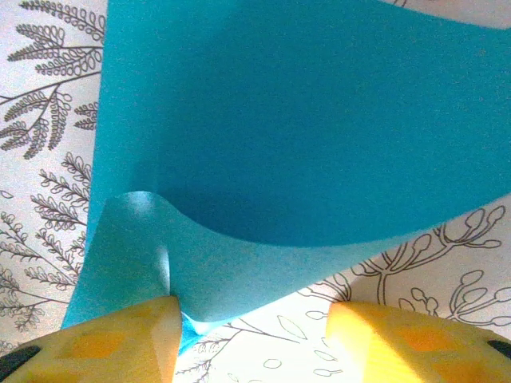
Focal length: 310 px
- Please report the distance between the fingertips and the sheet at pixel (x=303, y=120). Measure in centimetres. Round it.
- 6 centimetres from the fingertips.
